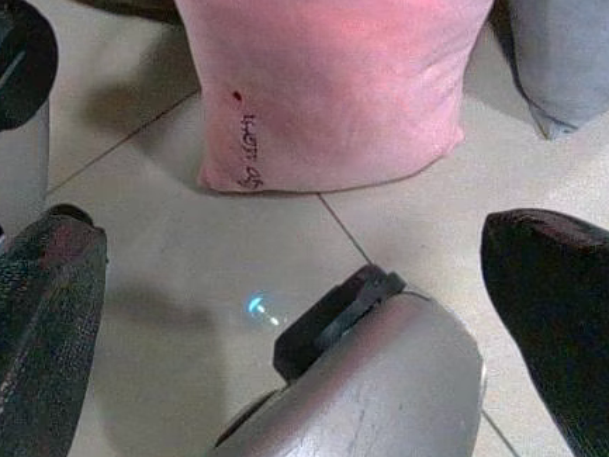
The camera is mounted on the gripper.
<question>How far into the scene is the spot at pixel (94, 69), counting from the camera (centimeters)? Round it. Use a full sentence.</question>
<answer>The camera depth at the spot at pixel (94, 69) is 64 centimeters.</answer>
<question>How far from the camera would you say the spot at pixel (280, 86) is (centimeters)? Round it. Use a full sentence.</question>
<answer>The z-distance from the camera to the spot at pixel (280, 86) is 43 centimeters.</answer>
<question>Estimate how far from the lens the spot at pixel (336, 30) is. (Unit: centimeters) Round it. Use a full sentence.</question>
<answer>The estimated depth of the spot at pixel (336, 30) from the camera is 38 centimeters.</answer>
<question>How far is the spot at pixel (504, 456) from me, looking through this camera (centimeters)? Round it. Use a full sentence.</question>
<answer>The depth of the spot at pixel (504, 456) is 57 centimeters.</answer>
<question>Please verify whether the lens is less than 58 centimeters from the pink pillow seen at (336, 17). (yes/no)</question>
<answer>Yes</answer>
<question>Between the spot at pixel (18, 454) and the spot at pixel (336, 30), what's the distance (centimeters)? Round it. Use a full sentence.</question>
<answer>The direct distance between the spot at pixel (18, 454) and the spot at pixel (336, 30) works out to 36 centimeters.</answer>
